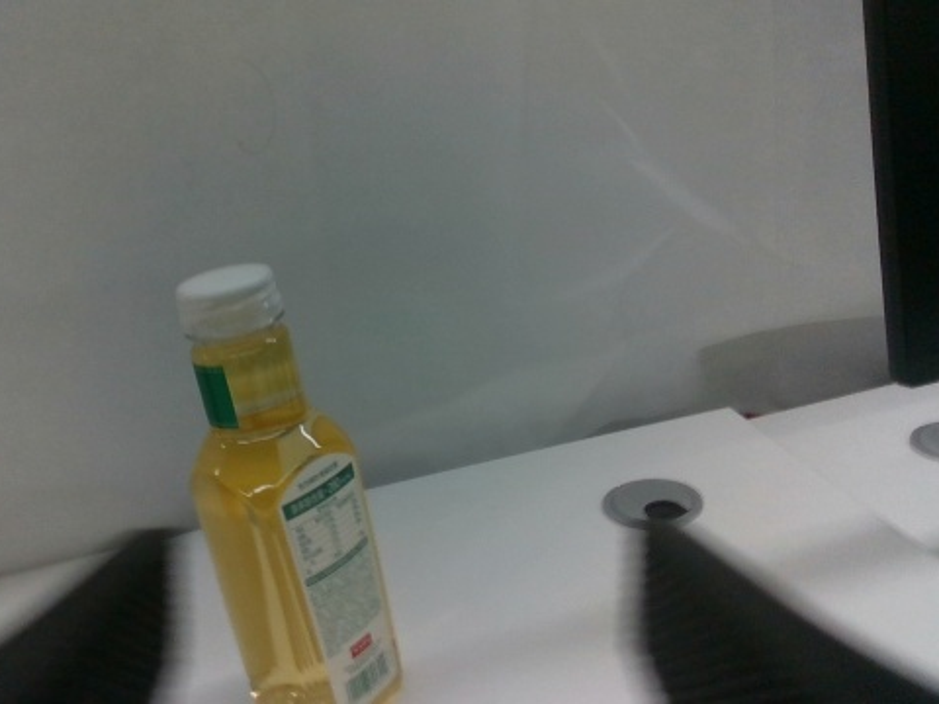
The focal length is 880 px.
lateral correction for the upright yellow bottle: 4.2 centimeters left.
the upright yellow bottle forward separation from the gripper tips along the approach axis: 19.9 centimeters.
